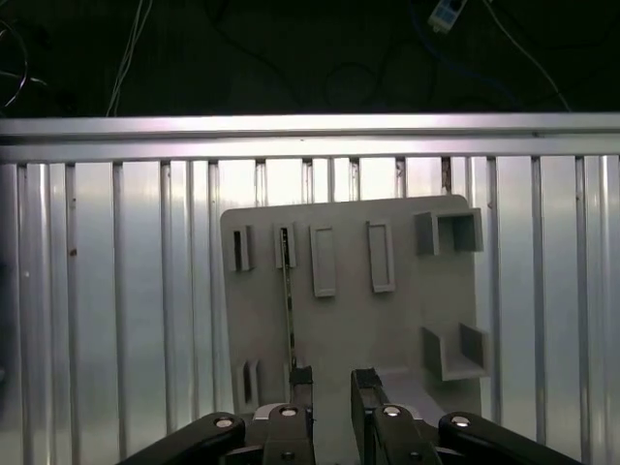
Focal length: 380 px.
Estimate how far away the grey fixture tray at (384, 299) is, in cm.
31.5
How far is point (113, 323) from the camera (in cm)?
32.1
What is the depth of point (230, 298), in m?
0.315
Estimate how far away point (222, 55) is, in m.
1.145
